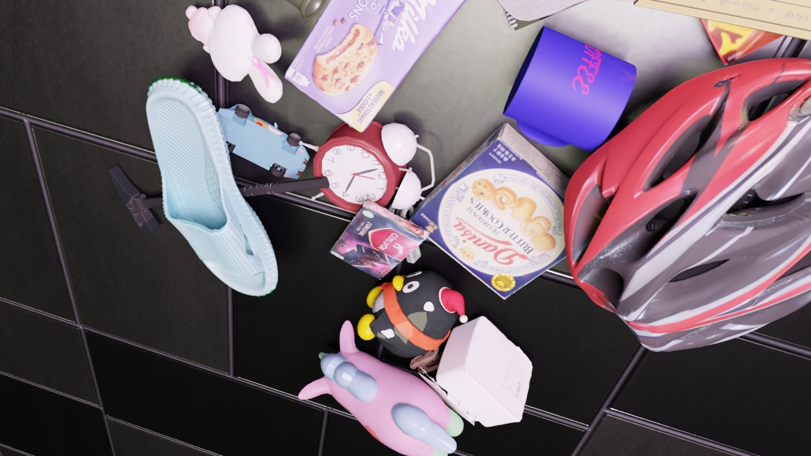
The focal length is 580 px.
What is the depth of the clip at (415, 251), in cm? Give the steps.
Edges: (391, 205), (410, 263)
Real size across the view ≈ 7.0 cm
Apparent size = √((410 − 391)² + (263 − 205)²) = 61 px
Depth = focal length × real size / apparent size = 580 × 7.0 / 61 = 66.6 cm
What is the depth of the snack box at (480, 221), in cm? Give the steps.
Edges: (456, 262), (554, 165)
Real size across the view ≈ 14.5 cm
Apparent size = √((554 − 456)² + (262 − 165)²) = 138 px
Depth = focal length × real size / apparent size = 580 × 14.5 / 138 = 60.9 cm
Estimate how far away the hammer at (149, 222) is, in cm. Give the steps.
Edges: (108, 171), (329, 185)
Real size across the view ≈ 25.8 cm
Apparent size = √((329 − 108)² + (185 − 171)²) = 221 px
Depth = focal length × real size / apparent size = 580 × 25.8 / 221 = 67.7 cm
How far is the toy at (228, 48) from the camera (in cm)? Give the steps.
Edges: (187, 8), (282, 94)
Real size across the view ≈ 12.8 cm
Apparent size = √((282 − 187)² + (94 − 8)²) = 128 px
Depth = focal length × real size / apparent size = 580 × 12.8 / 128 = 58.0 cm
